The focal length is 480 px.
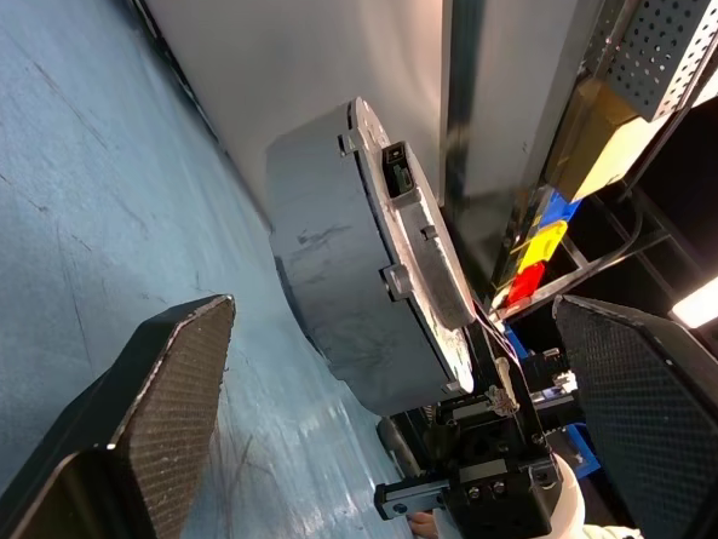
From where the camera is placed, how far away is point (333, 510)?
309mm

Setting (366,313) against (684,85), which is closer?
(366,313)

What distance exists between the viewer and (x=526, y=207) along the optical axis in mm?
896

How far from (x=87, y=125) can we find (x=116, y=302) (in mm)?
112

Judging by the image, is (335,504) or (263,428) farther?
(335,504)

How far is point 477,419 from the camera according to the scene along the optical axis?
0.183m

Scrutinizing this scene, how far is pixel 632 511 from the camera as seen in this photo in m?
0.077

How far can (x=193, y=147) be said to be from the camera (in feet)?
1.595

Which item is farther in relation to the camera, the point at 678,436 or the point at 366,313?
the point at 366,313

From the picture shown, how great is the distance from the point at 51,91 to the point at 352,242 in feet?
0.618

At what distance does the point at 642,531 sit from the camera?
0.074 metres

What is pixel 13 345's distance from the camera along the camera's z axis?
11.1 cm

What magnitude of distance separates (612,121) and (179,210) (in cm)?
61.0

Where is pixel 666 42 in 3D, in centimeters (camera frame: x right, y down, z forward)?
(35.5, -26.2, 54.6)

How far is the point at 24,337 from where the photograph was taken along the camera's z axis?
0.116 meters

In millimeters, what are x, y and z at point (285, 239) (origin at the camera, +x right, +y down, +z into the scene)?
(-16, -6, 101)

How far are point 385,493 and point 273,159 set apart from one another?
15.6 centimetres

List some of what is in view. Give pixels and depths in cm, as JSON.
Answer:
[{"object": "housing", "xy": [340, 294], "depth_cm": 9.9}]
